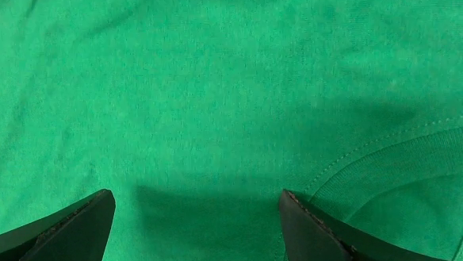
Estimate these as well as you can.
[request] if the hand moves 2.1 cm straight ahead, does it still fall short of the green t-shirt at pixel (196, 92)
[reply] yes
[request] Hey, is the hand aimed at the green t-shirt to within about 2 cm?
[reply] no
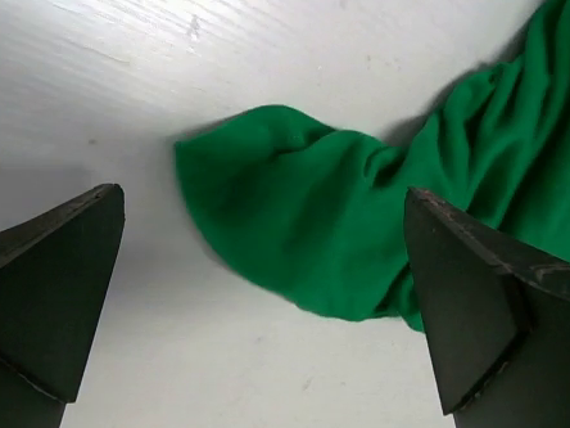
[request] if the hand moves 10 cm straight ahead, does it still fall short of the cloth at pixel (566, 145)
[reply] no
